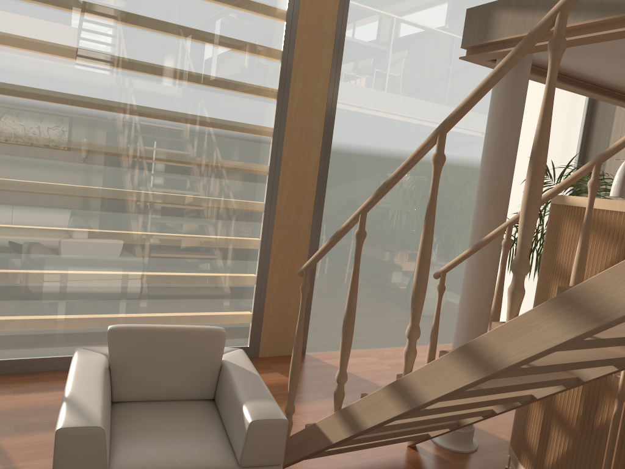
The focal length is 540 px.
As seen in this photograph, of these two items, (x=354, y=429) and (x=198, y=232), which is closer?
(x=354, y=429)

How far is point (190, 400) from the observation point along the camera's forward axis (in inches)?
107

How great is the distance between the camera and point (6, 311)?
11.9 feet

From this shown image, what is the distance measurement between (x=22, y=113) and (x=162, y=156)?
926 millimetres

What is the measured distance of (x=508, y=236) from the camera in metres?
2.79

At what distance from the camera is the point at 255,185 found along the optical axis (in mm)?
4356

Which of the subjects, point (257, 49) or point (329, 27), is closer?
point (257, 49)

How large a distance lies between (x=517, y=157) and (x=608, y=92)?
183 cm

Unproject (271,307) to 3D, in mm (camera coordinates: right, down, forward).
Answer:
(-345, 620, 4598)

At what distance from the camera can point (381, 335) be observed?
17.3 feet

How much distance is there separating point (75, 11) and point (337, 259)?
278 cm

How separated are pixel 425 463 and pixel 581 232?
5.36ft

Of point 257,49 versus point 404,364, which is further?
point 257,49

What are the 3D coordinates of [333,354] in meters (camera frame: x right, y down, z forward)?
(0.19, 1.09, 4.93)

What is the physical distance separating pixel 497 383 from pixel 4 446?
8.11 ft

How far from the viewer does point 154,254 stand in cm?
404

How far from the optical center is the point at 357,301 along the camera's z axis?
5.06 metres

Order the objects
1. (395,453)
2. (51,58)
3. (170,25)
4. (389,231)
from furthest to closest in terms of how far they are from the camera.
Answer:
(389,231) → (170,25) → (51,58) → (395,453)

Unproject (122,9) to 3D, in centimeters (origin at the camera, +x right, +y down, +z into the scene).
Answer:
(-129, -153, 368)

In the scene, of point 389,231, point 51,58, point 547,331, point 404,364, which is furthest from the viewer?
point 389,231

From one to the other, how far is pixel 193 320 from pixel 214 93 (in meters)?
1.76

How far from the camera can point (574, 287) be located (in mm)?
1433

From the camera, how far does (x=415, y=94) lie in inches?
197
